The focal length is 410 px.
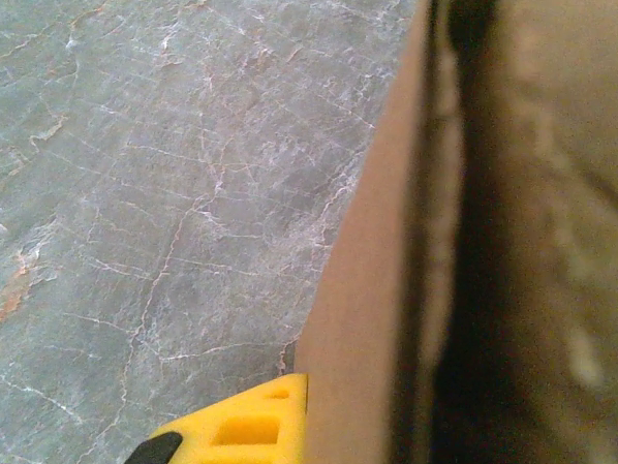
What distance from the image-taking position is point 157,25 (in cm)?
18.0

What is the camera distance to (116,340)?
5.46 inches

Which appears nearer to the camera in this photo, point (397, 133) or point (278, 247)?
point (278, 247)

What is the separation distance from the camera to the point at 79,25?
0.572 ft

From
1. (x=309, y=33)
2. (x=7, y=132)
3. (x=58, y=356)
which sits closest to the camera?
(x=58, y=356)

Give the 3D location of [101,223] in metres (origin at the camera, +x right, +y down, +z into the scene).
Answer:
(-0.077, -0.003, 0.150)

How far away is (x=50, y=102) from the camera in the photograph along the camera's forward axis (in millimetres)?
162

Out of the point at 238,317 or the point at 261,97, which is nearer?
the point at 238,317

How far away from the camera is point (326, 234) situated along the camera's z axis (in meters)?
0.162

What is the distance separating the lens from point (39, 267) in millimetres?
142

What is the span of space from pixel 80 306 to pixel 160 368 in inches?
1.40

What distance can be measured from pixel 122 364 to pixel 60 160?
81 mm

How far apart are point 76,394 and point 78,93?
0.116 meters

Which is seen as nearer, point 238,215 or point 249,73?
point 238,215

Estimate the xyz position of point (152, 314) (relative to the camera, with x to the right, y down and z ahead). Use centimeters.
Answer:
(-5.5, 2.9, 14.3)

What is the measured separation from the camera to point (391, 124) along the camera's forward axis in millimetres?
181

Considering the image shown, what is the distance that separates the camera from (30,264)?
5.59 inches

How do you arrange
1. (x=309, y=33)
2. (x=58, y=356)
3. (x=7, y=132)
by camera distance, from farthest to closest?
1. (x=309, y=33)
2. (x=7, y=132)
3. (x=58, y=356)

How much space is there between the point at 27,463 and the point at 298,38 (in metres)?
0.193

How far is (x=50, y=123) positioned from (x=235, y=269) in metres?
0.094

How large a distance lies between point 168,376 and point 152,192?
0.224 feet

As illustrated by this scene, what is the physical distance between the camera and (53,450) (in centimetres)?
12.6

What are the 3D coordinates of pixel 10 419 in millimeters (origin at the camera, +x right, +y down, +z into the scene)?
(-94, 59, 127)
